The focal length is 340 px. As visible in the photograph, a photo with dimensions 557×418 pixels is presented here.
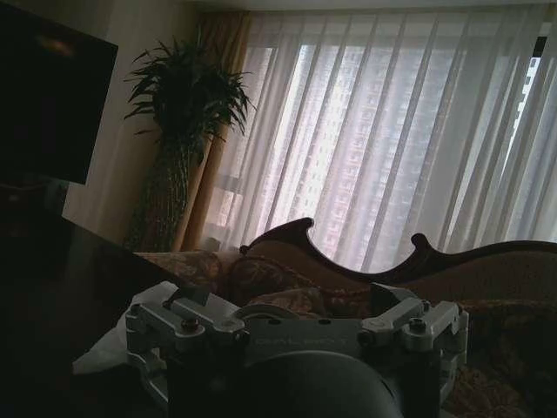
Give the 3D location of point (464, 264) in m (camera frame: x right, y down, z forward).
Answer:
(0.792, 0.223, 1.408)

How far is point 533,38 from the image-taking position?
1.90 metres

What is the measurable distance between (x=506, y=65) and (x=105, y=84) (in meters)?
2.45

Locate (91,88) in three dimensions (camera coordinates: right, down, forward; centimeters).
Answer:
(-117.5, -78.9, 217.2)

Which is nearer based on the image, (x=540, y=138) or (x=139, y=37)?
(x=540, y=138)

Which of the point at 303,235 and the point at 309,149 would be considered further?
the point at 309,149

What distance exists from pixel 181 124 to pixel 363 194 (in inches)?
48.75

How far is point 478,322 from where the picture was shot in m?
1.15

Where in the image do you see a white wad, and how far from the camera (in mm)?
(109,346), 269 mm

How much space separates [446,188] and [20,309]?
213.9 cm

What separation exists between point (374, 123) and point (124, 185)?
6.561 feet

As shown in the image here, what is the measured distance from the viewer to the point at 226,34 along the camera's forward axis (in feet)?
9.04

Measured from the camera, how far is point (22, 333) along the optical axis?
281 millimetres

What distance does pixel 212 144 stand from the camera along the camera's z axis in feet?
9.12

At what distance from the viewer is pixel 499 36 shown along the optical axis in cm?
196.5

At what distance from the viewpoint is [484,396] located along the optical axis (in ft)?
3.17

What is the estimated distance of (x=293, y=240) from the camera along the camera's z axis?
5.943ft
